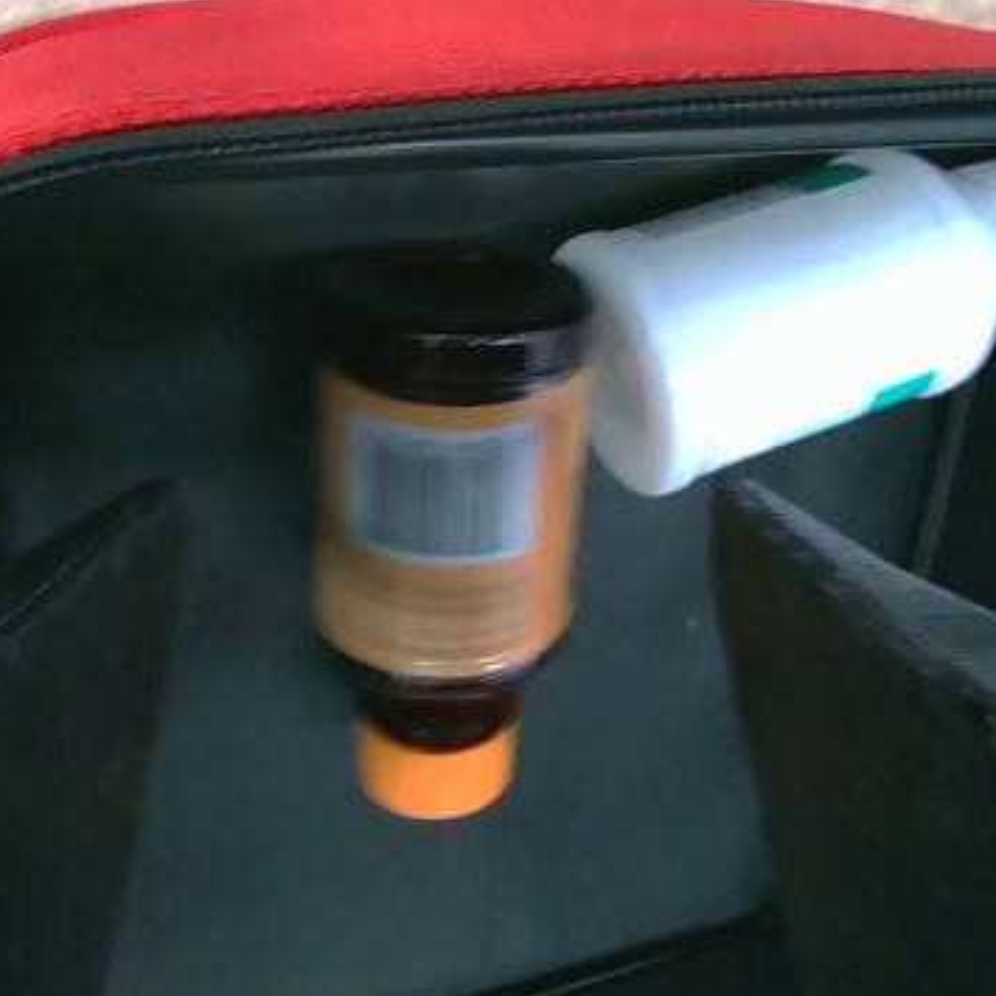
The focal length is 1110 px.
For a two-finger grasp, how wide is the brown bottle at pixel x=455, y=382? approx. 1.6 inches
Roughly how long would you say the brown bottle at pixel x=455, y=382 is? approx. 3.9 inches
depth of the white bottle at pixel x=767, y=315 approx. 6.8 inches
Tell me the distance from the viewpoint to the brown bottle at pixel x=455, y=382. approx. 6.3 inches
